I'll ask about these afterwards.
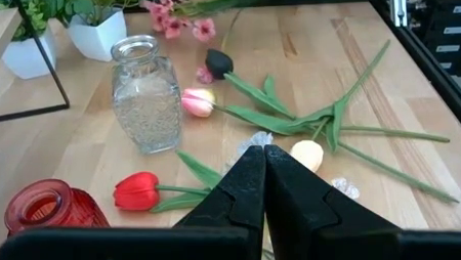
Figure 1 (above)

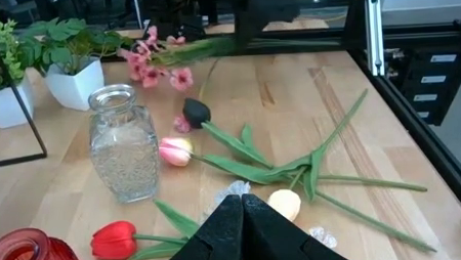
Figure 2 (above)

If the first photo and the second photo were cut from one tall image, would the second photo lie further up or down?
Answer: Up
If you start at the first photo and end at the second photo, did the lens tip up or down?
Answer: Up
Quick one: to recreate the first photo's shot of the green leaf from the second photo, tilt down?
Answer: Yes
